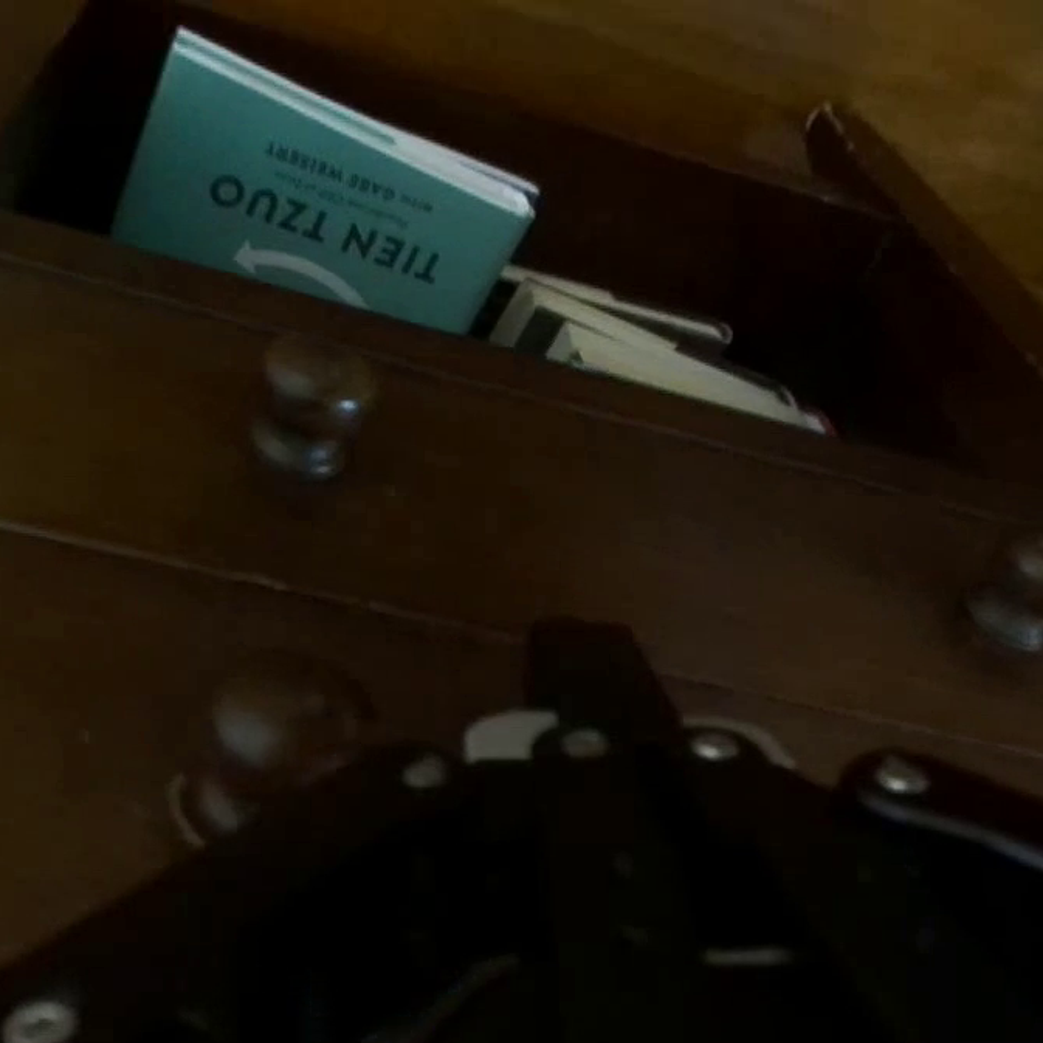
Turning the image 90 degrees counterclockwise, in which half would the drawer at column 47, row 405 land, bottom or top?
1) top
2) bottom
2)
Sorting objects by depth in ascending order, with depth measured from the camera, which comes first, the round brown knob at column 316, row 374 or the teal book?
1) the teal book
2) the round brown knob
2)
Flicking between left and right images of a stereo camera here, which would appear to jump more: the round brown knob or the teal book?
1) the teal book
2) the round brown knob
2)
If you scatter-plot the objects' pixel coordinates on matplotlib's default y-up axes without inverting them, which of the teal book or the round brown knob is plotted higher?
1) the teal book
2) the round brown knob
2)
